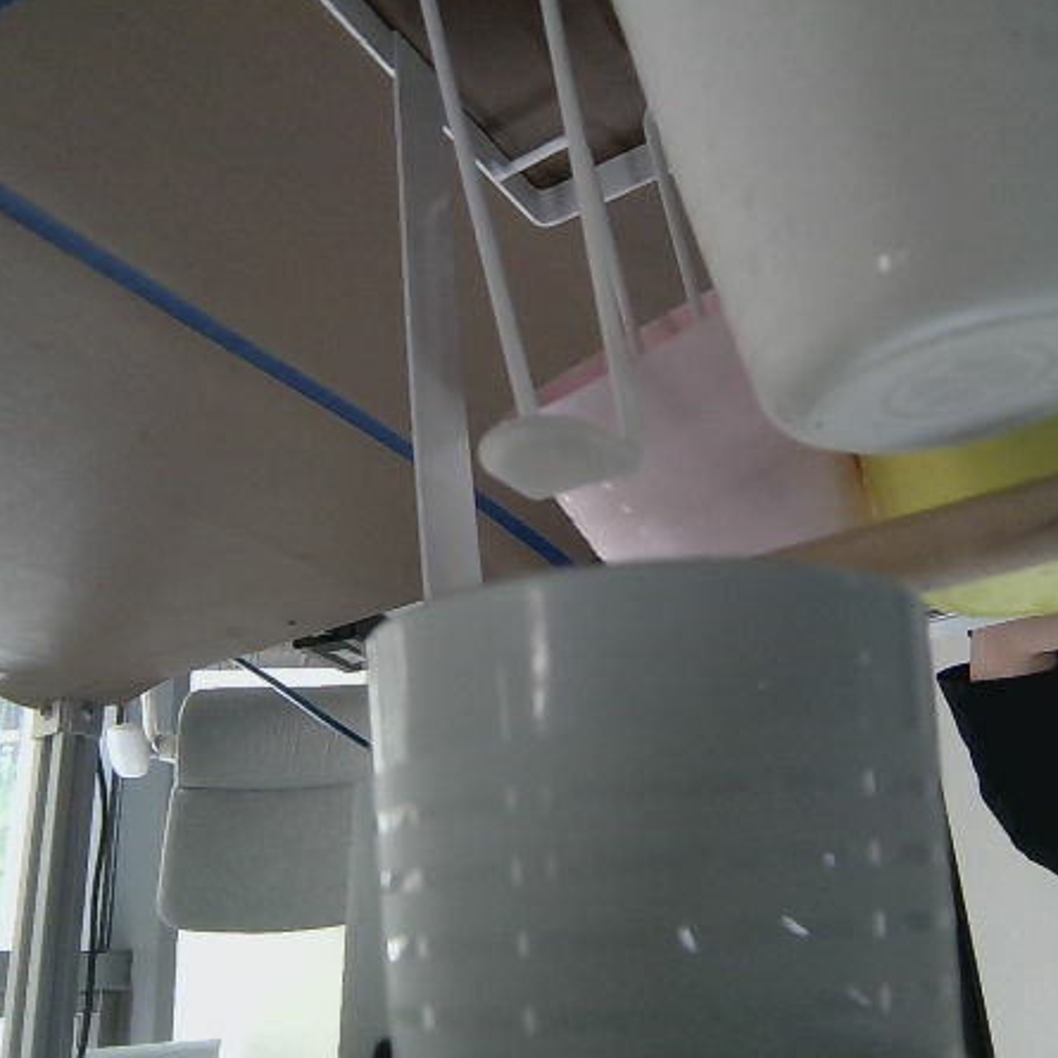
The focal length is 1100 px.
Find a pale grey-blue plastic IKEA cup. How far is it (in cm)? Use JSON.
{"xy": [659, 809], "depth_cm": 9.2}
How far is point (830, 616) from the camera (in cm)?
10.1
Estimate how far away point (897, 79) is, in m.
0.132
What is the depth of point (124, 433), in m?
0.450
